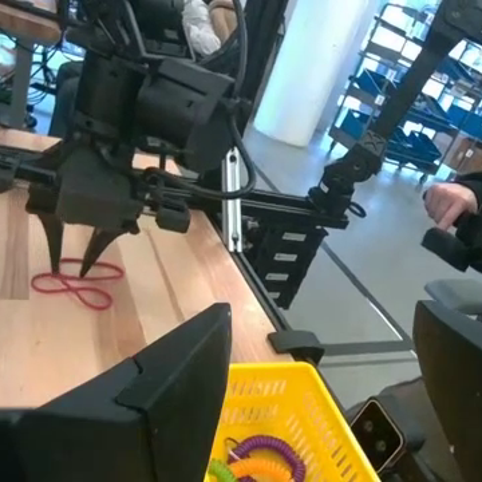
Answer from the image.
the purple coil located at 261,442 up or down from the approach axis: down
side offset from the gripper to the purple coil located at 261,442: 3cm left
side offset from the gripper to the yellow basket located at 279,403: 2cm left
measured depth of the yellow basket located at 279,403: 35cm
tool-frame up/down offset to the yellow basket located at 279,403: 18cm down
